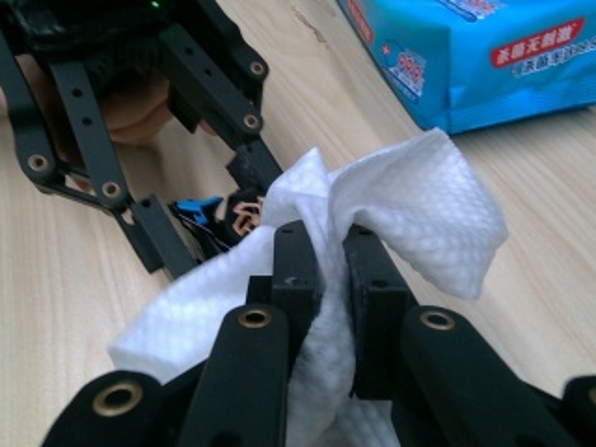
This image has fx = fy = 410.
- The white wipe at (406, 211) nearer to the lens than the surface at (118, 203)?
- yes
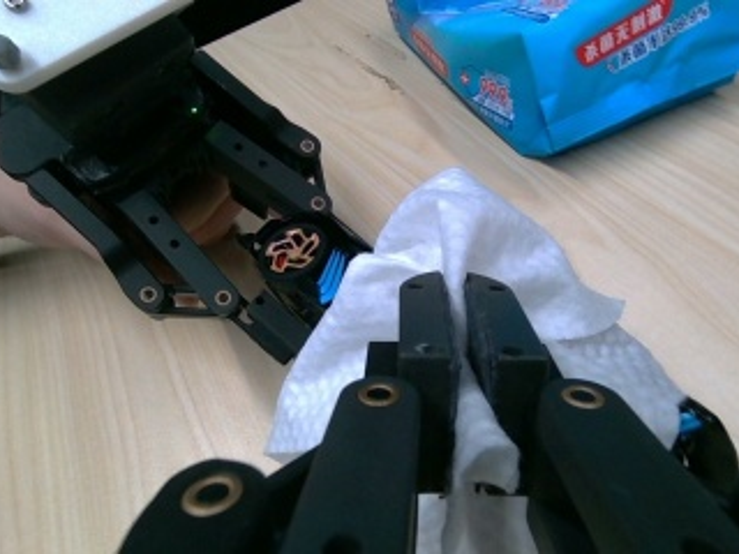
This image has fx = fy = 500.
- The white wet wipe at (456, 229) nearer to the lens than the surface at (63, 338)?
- yes
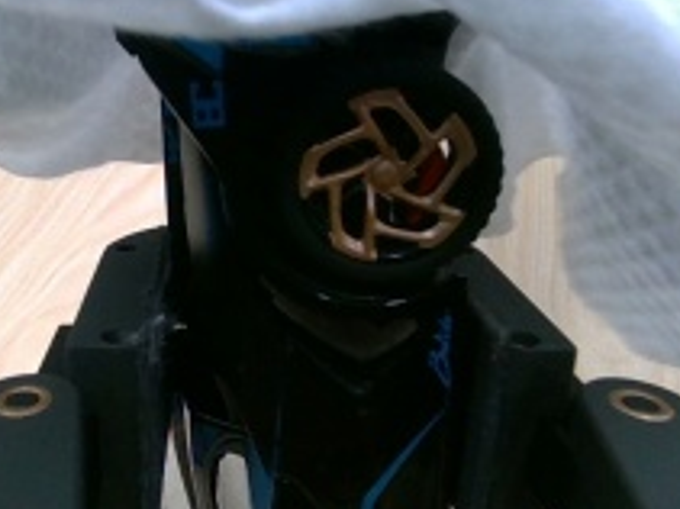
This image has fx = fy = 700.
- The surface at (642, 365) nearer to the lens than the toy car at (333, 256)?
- no
